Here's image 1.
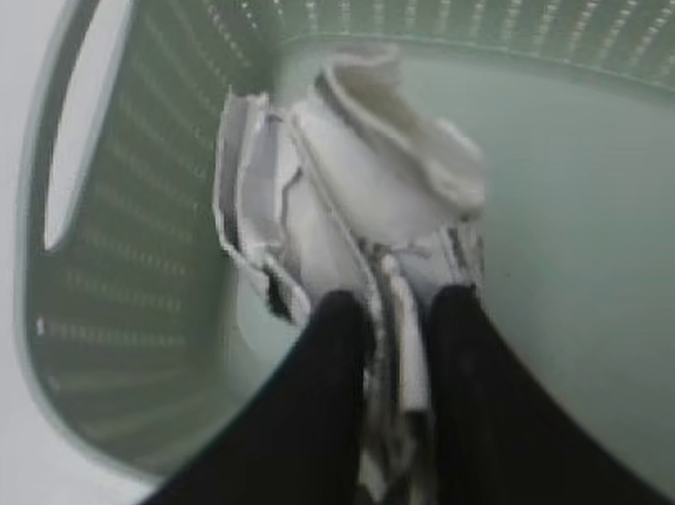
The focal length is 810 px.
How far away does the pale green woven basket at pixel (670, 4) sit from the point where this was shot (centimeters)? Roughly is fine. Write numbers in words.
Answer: Twenty-one centimetres.
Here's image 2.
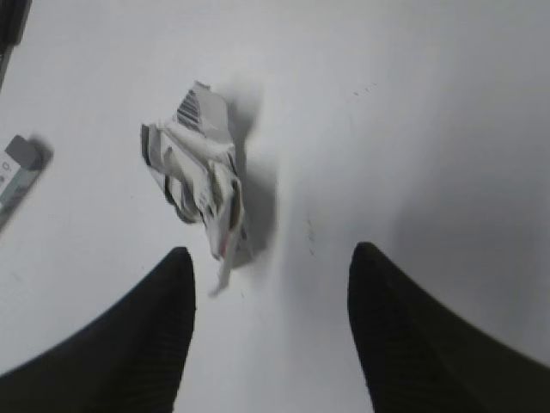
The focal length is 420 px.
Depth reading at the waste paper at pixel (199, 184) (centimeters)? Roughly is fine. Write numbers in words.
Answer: Eighteen centimetres.
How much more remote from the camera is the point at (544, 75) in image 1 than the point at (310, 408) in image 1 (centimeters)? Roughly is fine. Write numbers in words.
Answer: Sixteen centimetres.
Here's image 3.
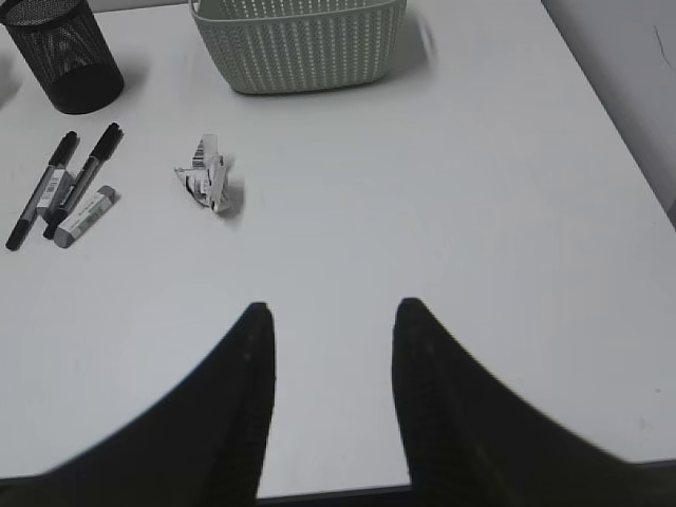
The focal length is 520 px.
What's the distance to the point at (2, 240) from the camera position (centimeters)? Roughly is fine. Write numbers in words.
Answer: Forty-two centimetres.
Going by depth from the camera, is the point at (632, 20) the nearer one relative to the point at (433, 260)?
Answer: No.
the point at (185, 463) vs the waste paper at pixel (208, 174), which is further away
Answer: The waste paper at pixel (208, 174).
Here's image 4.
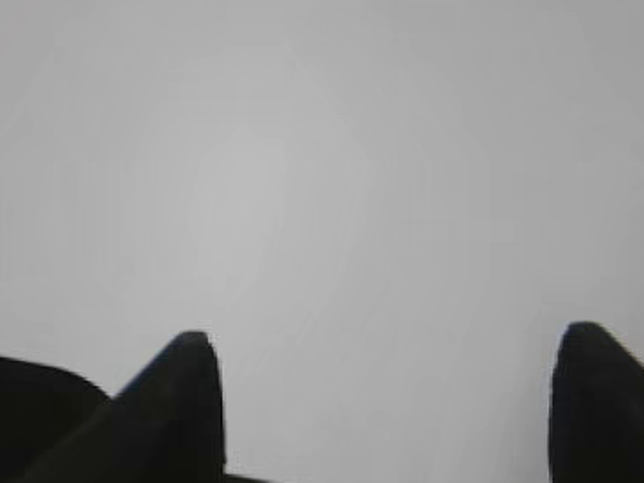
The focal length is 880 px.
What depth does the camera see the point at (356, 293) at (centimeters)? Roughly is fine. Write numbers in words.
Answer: Thirty-two centimetres.
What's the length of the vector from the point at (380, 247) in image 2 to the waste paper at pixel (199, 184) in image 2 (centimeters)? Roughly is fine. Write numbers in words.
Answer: Eight centimetres.
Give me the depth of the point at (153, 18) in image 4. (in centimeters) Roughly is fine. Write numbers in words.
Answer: Thirty-five centimetres.
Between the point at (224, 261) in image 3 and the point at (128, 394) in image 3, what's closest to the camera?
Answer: The point at (128, 394) in image 3.
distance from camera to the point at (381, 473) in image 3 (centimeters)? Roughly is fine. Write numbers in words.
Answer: Thirty centimetres.
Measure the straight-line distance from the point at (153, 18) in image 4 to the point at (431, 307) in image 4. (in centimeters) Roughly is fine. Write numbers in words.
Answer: Fifteen centimetres.
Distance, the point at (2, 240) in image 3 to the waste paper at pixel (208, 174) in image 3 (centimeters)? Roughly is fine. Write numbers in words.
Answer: Eighteen centimetres.
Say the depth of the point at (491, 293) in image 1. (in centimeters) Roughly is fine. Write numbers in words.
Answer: Twenty-four centimetres.
